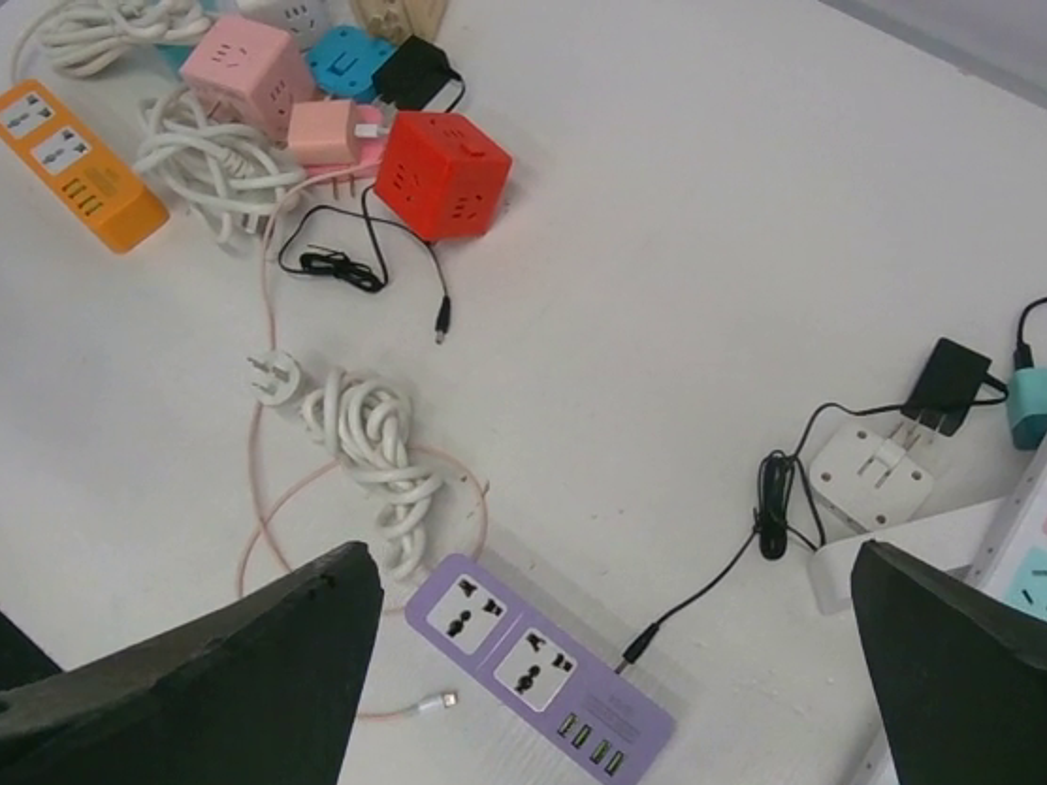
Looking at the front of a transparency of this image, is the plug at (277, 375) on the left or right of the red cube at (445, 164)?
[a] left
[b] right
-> [a]
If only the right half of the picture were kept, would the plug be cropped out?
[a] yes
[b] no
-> [a]
